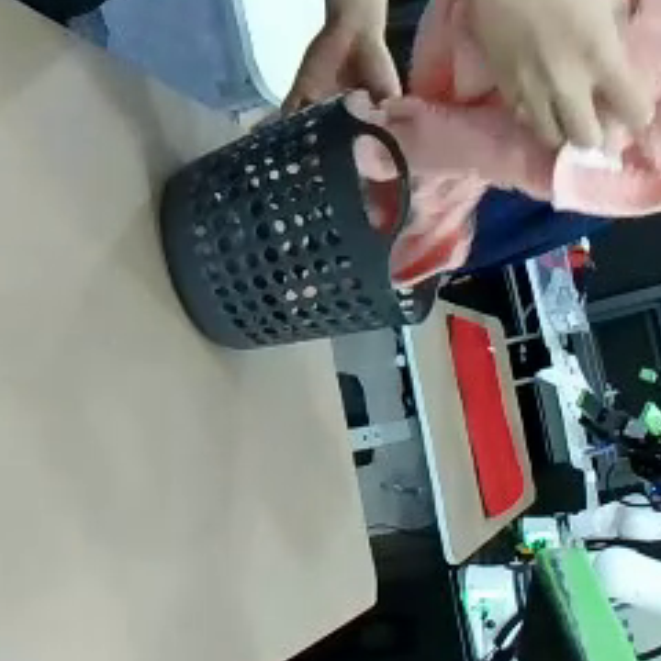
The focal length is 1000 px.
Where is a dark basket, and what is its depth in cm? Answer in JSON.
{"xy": [274, 246], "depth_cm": 87.4}
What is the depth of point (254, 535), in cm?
94.2
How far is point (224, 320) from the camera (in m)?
0.928
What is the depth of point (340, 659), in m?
2.175
